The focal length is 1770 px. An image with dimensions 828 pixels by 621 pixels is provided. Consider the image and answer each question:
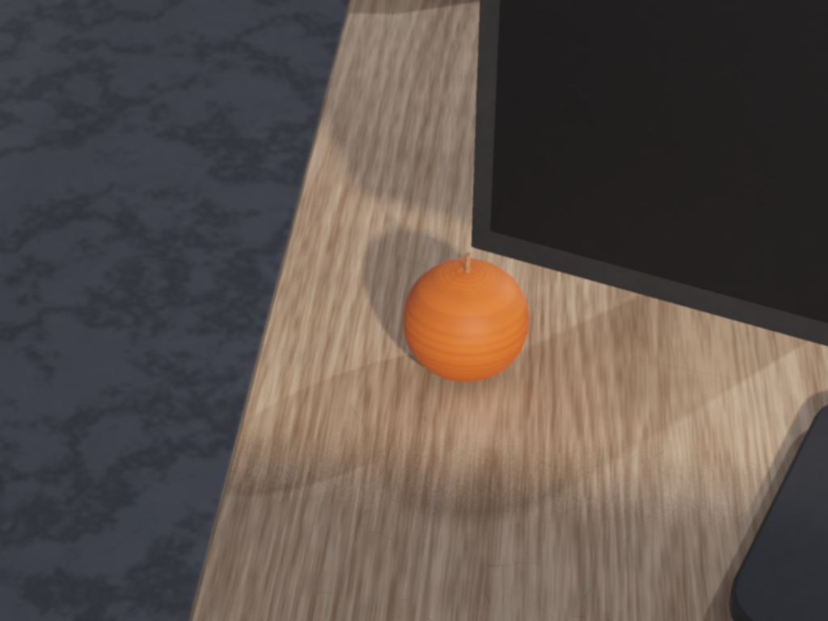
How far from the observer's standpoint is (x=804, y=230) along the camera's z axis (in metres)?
0.686

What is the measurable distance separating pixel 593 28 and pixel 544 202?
0.085m

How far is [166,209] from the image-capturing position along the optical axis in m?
2.389

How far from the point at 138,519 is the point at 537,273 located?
1061 mm

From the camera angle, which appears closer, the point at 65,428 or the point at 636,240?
the point at 636,240

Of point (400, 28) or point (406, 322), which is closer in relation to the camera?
point (406, 322)

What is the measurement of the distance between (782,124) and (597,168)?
8.2 cm

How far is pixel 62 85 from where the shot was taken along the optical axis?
2670mm

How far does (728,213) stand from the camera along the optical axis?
2.287 feet

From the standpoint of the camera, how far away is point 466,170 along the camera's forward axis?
39.36 inches

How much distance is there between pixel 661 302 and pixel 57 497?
1.155m

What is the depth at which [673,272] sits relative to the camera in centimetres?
72.4

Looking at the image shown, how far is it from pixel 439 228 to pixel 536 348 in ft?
0.384

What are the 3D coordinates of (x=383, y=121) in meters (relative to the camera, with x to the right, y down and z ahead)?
(-0.018, -0.111, 1.044)

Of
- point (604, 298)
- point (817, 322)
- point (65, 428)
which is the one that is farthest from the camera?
point (65, 428)

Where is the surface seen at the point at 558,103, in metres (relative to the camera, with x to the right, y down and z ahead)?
(0.058, -0.082, 0.706)

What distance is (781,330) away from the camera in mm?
715

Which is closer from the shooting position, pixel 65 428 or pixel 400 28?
pixel 400 28

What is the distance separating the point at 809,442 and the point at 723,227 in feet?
0.457

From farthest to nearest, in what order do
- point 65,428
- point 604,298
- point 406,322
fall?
point 65,428 > point 604,298 > point 406,322

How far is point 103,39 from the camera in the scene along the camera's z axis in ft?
9.171

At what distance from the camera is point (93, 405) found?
2042 mm

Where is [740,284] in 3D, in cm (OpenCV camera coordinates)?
(13.1, -1.1, 71.2)
